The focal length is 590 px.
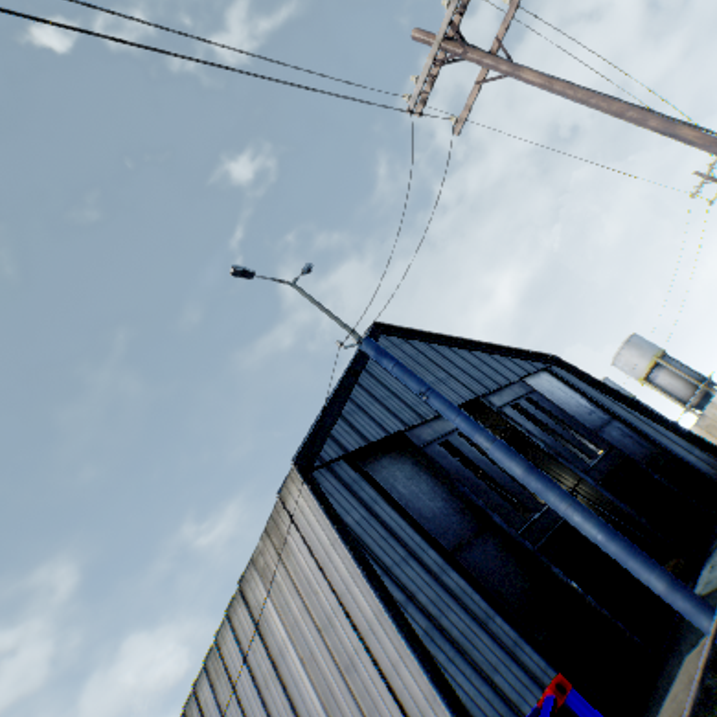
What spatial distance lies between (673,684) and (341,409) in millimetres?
12688

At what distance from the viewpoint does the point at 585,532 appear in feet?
26.6

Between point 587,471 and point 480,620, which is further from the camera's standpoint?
point 587,471

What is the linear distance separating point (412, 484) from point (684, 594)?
15.1 m

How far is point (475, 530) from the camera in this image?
21.7 meters

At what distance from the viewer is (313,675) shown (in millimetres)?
18826

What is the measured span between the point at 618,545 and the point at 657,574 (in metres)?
0.49

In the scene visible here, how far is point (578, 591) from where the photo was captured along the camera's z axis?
20290 mm

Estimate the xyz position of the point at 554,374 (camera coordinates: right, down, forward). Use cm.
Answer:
(1135, 72, 3509)

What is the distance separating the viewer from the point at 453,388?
2893 cm

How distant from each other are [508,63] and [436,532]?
52.7 feet

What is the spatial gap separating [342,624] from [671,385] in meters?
52.2

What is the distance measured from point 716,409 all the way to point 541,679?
143 ft

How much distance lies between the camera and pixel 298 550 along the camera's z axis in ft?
63.4

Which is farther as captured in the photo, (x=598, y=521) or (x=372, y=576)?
(x=372, y=576)

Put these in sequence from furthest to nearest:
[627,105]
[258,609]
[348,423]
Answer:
[348,423], [258,609], [627,105]

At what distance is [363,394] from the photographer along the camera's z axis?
25262mm

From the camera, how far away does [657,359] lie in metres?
59.7

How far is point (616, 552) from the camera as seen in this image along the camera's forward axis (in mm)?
7901

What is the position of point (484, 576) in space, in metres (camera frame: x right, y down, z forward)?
(3.97, 6.74, 20.07)

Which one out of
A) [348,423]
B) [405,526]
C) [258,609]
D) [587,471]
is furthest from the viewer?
[587,471]

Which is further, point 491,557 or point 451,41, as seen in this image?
point 491,557

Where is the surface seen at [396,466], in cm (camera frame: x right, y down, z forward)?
(139, 388, 2295)
